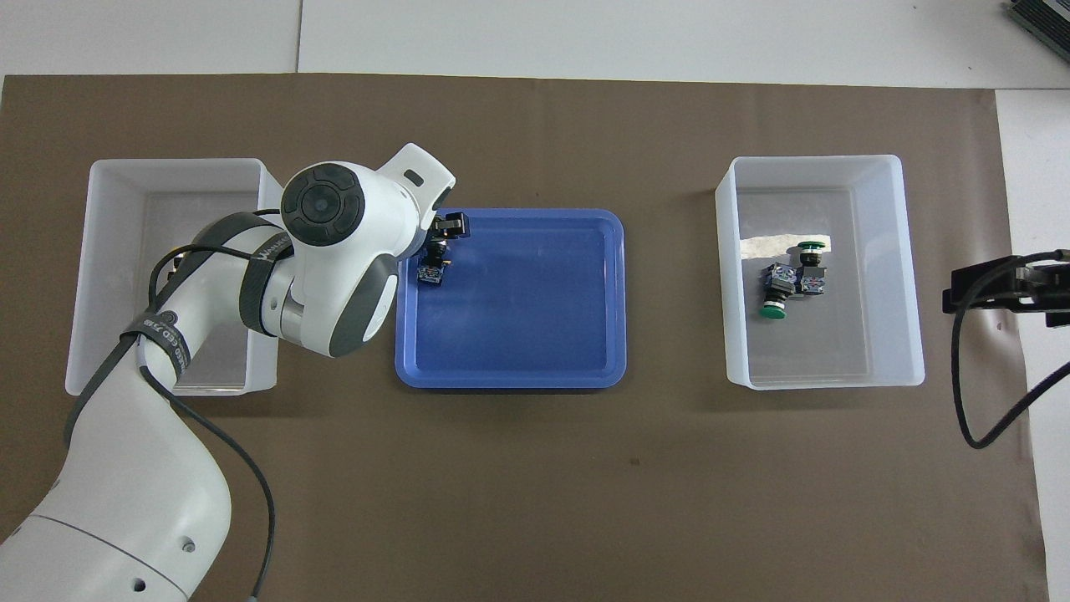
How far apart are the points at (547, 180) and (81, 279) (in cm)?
67.0
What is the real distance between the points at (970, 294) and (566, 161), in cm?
59.2
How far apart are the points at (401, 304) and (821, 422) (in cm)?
65.1
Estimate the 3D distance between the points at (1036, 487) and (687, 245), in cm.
62.6
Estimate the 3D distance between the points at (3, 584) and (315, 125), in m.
0.746
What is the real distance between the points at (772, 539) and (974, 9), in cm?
93.8
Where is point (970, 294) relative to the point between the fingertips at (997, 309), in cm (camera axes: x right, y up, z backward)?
-7.3, 1.3, 6.3
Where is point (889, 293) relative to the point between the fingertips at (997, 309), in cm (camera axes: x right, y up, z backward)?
11.5, 2.0, -34.4
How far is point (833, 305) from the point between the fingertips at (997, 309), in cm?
37.8
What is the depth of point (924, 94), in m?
0.928
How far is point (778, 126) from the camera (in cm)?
92.6
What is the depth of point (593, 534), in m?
0.838
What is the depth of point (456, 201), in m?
0.896
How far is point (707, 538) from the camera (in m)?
0.837
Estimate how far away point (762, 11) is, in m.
0.961
